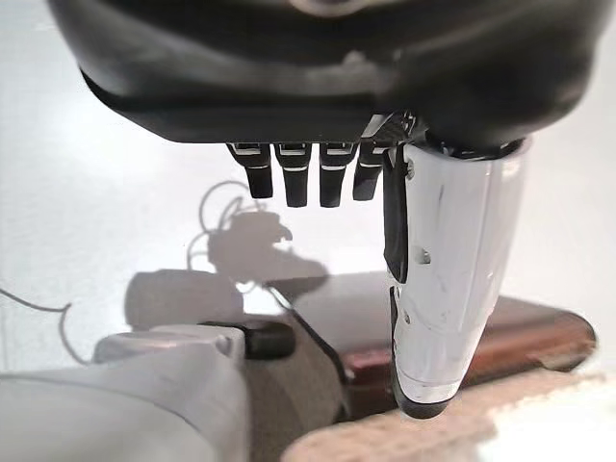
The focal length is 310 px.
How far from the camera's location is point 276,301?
562 mm

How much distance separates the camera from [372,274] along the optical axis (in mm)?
618
